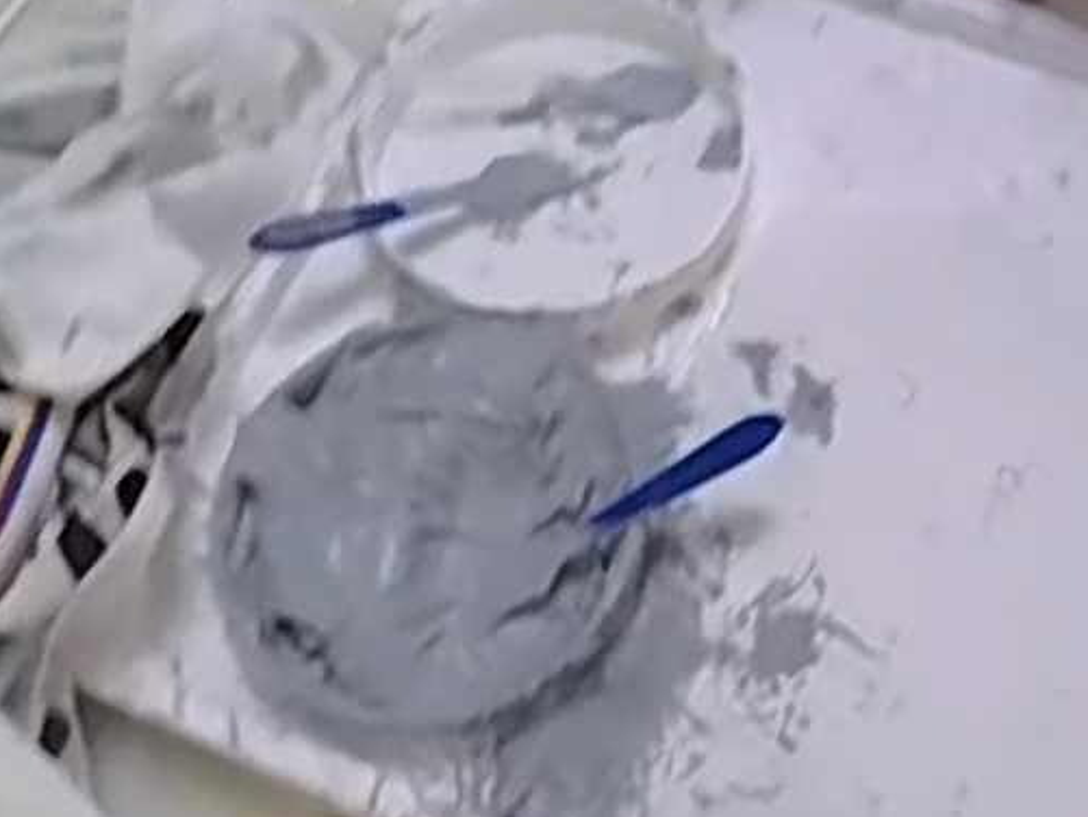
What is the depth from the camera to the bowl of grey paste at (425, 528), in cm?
38.1
